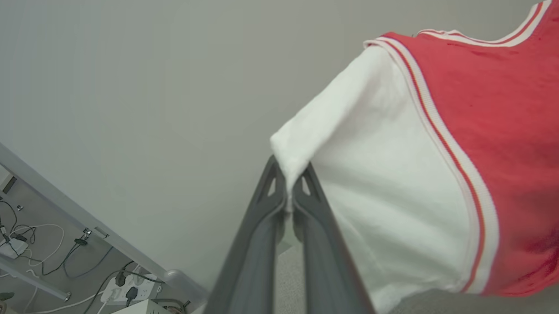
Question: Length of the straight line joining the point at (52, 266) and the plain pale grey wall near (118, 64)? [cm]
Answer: 140.4 centimeters

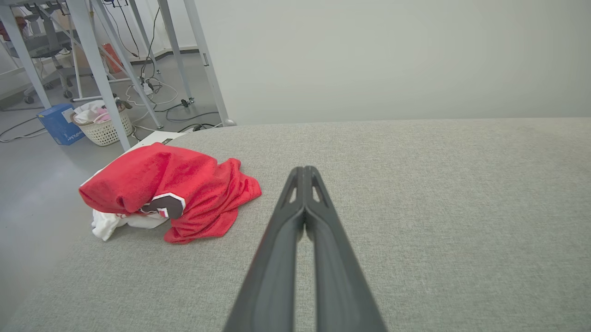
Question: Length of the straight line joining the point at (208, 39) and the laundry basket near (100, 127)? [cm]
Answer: 95.1 centimeters

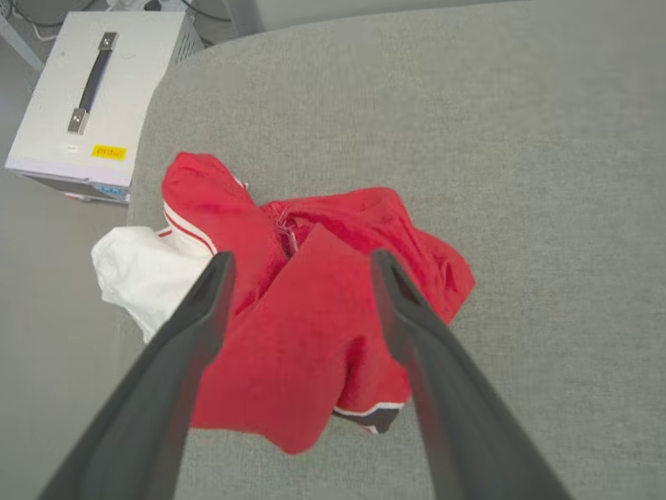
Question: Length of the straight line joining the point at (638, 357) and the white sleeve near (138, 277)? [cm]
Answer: 31.8 centimeters

